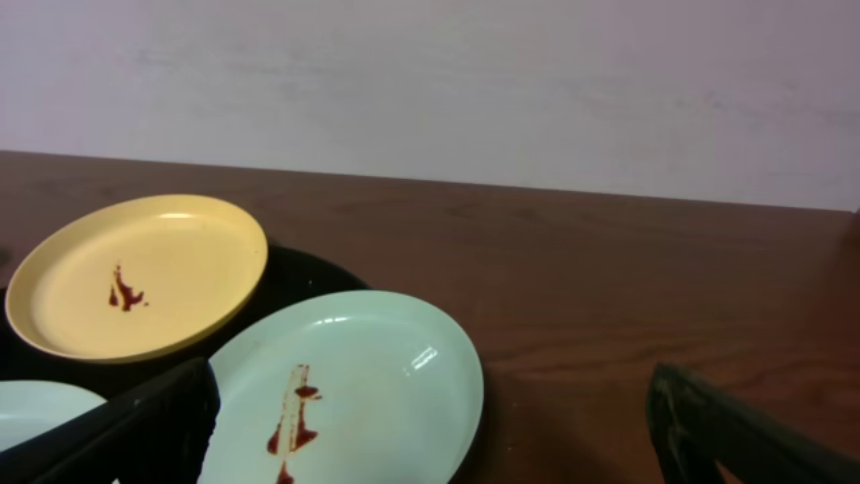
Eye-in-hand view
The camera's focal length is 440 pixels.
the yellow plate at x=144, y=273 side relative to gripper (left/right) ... Left
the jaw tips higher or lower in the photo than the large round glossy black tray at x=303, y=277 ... Lower
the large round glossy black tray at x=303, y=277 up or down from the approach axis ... Down
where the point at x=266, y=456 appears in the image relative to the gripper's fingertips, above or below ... Below
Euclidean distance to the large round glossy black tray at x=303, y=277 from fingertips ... 317mm
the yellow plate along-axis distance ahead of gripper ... 246mm
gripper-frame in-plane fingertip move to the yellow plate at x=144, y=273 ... 239mm left, 106mm down
